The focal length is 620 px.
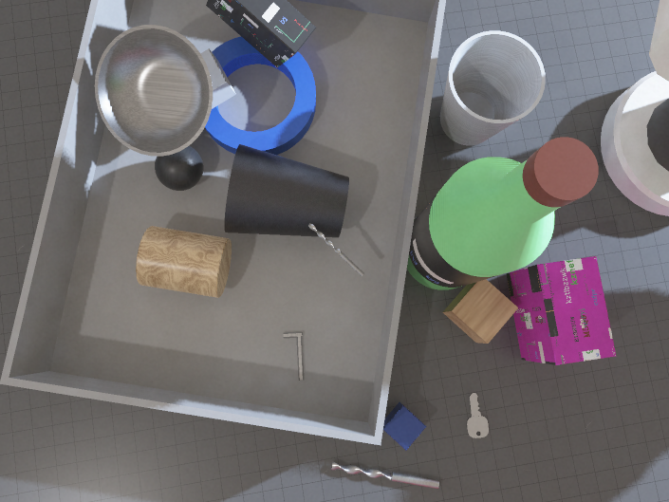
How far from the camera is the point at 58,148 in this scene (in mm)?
510

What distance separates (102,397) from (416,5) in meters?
0.441

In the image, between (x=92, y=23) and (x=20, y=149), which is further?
(x=20, y=149)

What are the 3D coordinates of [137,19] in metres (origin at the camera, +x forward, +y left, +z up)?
(0.601, 0.192, 0.226)

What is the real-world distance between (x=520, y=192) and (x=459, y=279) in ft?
0.536

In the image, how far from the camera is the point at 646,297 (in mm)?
580

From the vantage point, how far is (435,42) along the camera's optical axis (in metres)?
0.528

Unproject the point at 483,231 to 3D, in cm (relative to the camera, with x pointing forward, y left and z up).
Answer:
(36.3, -8.8, 1.2)

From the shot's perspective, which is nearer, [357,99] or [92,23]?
[92,23]

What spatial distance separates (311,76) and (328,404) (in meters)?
0.301

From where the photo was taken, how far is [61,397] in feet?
1.833

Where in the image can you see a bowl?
[154,90]

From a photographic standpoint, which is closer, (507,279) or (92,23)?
(92,23)

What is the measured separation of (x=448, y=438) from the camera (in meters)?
0.560

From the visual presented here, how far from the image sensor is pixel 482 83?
577 mm

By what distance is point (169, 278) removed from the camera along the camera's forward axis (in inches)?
20.65

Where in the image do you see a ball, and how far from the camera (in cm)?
(179,169), 54.2 cm

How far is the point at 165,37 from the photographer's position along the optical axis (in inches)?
19.73

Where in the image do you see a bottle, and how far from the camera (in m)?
[497, 213], 0.347 m

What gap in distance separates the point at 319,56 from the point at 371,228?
0.579 ft
